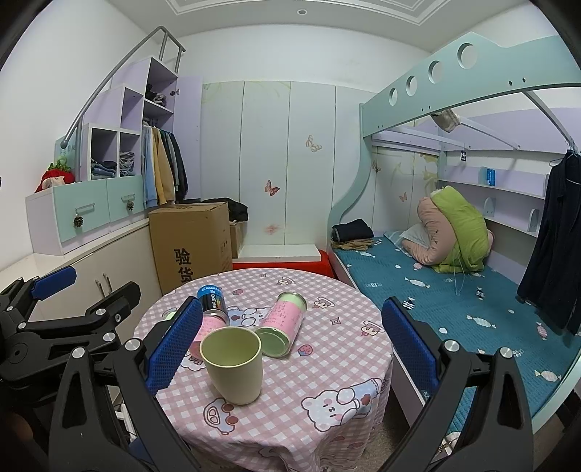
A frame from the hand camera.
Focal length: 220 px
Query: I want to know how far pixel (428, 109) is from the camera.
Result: Approximately 782 mm.
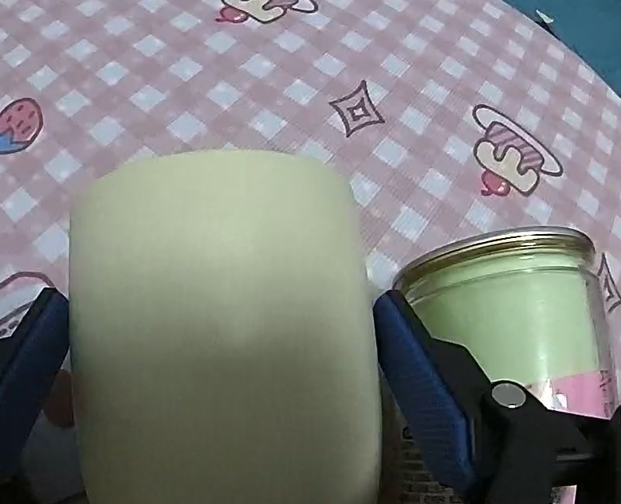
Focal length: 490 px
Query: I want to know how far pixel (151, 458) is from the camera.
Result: Approximately 85 mm.
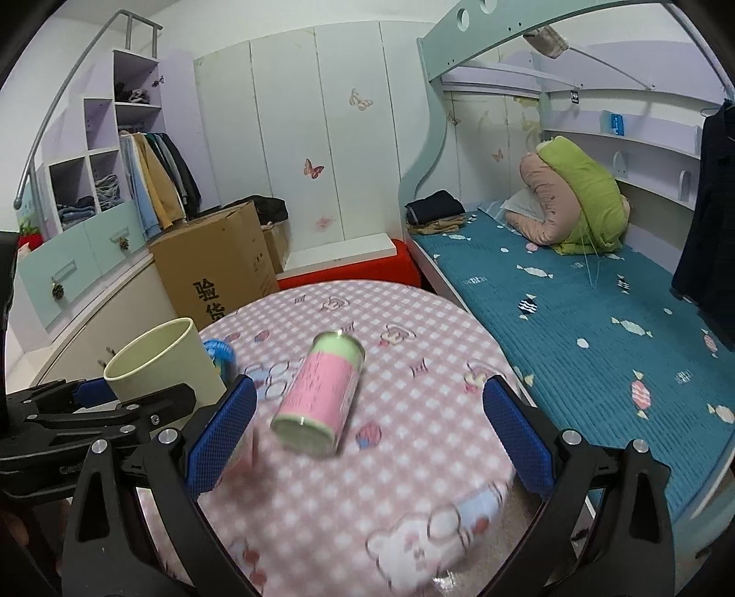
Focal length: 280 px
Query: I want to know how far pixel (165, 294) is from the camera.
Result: Approximately 1039 mm.
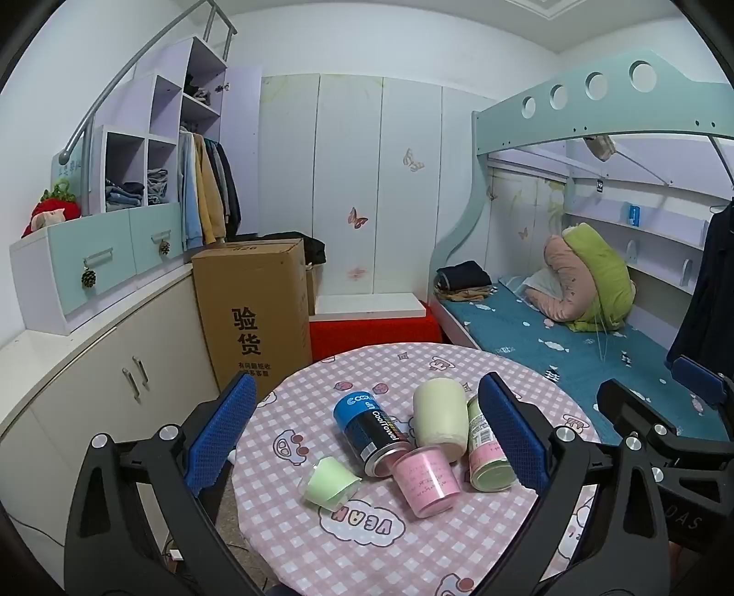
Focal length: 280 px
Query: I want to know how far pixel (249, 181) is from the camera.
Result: Approximately 1456 mm.
